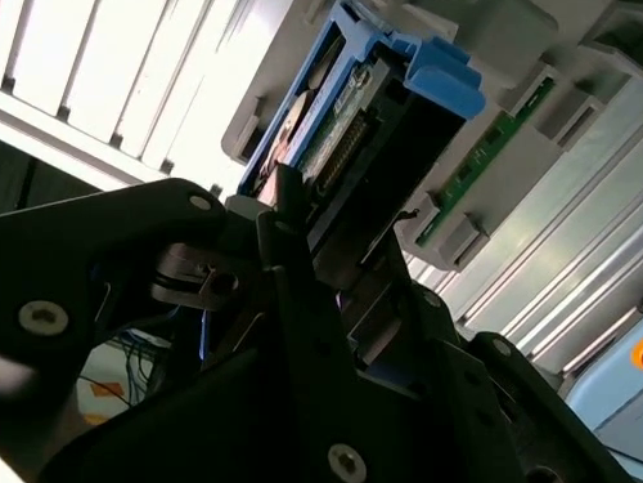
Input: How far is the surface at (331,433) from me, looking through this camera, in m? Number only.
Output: 0.069
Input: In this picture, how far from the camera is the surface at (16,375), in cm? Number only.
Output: 6.0
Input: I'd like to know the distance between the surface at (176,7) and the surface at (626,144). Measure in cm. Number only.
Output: 31.9
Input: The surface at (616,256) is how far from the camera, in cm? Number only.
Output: 41.4
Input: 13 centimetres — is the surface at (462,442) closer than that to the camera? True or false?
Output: true
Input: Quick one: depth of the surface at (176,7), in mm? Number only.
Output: 318
